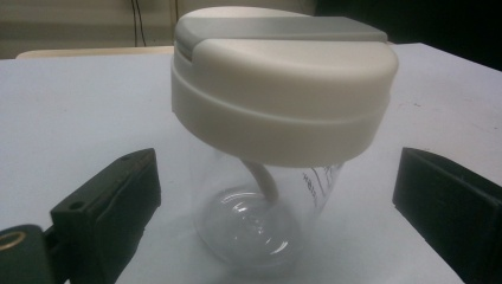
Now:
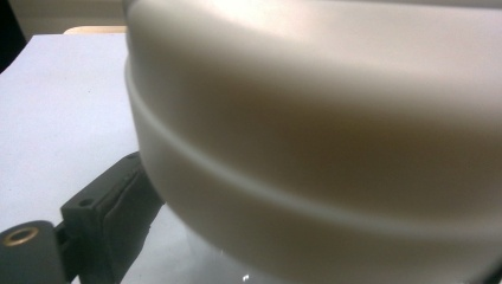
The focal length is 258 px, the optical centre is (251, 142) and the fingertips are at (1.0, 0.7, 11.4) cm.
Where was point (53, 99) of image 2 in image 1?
[31, 119]
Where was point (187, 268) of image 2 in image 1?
[188, 234]
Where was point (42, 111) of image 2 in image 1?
[21, 129]
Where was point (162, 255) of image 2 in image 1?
[165, 228]
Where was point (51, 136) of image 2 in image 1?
[37, 150]
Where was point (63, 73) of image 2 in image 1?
[34, 95]
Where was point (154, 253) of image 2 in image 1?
[158, 228]
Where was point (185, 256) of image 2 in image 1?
[185, 226]
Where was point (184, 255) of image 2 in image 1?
[184, 225]
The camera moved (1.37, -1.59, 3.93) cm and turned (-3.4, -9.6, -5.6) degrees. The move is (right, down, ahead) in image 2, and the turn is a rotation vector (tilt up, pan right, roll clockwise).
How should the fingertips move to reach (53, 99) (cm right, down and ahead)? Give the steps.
Same point in image 1: (31, 119)
Lens distortion: small
Corrected for the turn = (31, 119) rotated by (3.4, 9.6, 5.6) degrees = (99, 90)
Disparity in x = 99 - 53 = 46 px
Pixels from centre = 99 - 251 = -152 px
Depth = (focal length * move right - pixels from centre * move ahead) / disparity = (258 * 1.37 - (-152) * 3.93) / 46 = (353.46 - (-597.36)) / 46 = 950.82 / 46 = 20.7 cm
Right of the camera = (x - centre x) * depth / focal length = (53 - 251) * 20.7 / 258 = -15.9 cm
Down from the camera = (y - centre y) * depth / focal length = (99 - 142) * 20.7 / 258 = -3.5 cm
Offset = (right, down, depth) - fingertips = (-15.9, -3.5, 20.7) - (1.0, 0.7, 11.4) = (-16.9, -4.2, 9.3) cm
Would the fingertips close on that exact spot? no
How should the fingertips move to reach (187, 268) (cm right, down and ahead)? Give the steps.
Same point in image 1: (188, 234)
Lens distortion: small
Corrected for the turn = (188, 234) rotated by (3.4, 9.6, 5.6) degrees = (226, 211)
Disparity in y = 211 - 268 = -57 px
Pixels from centre = 211 - 142 = 69 px
Depth = (focal length * move down - pixels from centre * move ahead) / disparity = (258 * (-1.59) - 69 * 3.93) / (-57) = (-410.22 - 271.17) / (-57) = -681.39 / (-57) = 12.0 cm
Right of the camera = (x - centre x) * depth / focal length = (187 - 251) * 12.0 / 258 = -3.0 cm
Down from the camera = (y - centre y) * depth / focal length = (268 - 142) * 12.0 / 258 = 5.9 cm
Offset = (right, down, depth) - fingertips = (-3.0, 5.9, 12.0) - (1.0, 0.7, 11.4) = (-4.0, 5.2, 0.6) cm
Would the fingertips close on that exact spot? no
